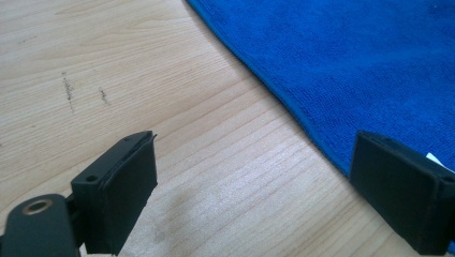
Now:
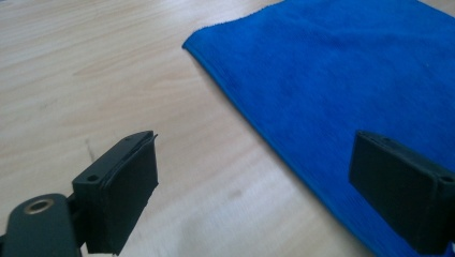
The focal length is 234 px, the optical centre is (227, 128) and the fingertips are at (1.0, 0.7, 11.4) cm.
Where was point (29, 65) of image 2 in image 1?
[10, 4]
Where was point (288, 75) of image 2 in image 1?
[279, 13]
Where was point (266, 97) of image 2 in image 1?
[255, 34]
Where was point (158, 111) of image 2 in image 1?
[141, 47]
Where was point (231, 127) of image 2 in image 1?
[217, 62]
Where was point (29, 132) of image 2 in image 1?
[5, 63]
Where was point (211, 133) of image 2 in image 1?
[194, 68]
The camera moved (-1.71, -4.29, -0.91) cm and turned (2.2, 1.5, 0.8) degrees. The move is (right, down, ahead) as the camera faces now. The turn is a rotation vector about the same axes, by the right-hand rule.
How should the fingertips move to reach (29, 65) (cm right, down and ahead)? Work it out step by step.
In image 1: (10, 4)
Lens distortion: small
With the camera's turn undone = (10, 4) rotated by (-2.2, -1.5, -0.8) degrees = (1, 15)
Parallax in y = 15 − 65 = -50 px
Pixels from centre = 15 − 128 = -113 px
Depth = (focal length × move down − pixels from centre × move ahead) / parallax = (234 × (-4.29) − (-113) × (-0.91)) / (-50) = (-1003.86 − 102.83) / (-50) = -1106.69 / (-50) = 22.1 cm
Right of the camera ≈ -19.0 cm
Down from the camera ≈ -6.0 cm
Offset = (right, down, depth) − fingertips = (-19.0, -6.0, 22.1) − (1.0, 0.7, 11.4) = (-20.0, -6.7, 10.7) cm
If I closed now, would that point be between the fingertips? no
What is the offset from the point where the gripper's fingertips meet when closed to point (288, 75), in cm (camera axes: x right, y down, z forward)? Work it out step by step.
In image 1: (279, 13)
Lens distortion: small
With the camera's turn undone = (279, 13) rotated by (-2.2, -1.5, -0.8) degrees = (270, 24)
Parallax in y = 24 − 75 = -51 px
Pixels from centre = 24 − 128 = -104 px
Depth = (focal length × move down − pixels from centre × move ahead) / parallax = (234 × (-4.29) − (-104) × (-0.91)) / (-51) = (-1003.86 − 94.64) / (-51) = -1098.5 / (-51) = 21.5 cm
Right of the camera = (x − centre x) × depth / focal length = (288 − 227) × 21.5 / 234 = 5.6 cm
Down from the camera = (y − centre y) × depth / focal length = (75 − 128) × 21.5 / 234 = -4.9 cm
Offset = (right, down, depth) − fingertips = (5.6, -4.9, 21.5) − (1.0, 0.7, 11.4) = (4.6, -5.6, 10.1) cm
If I closed now, would that point be between the fingertips? no
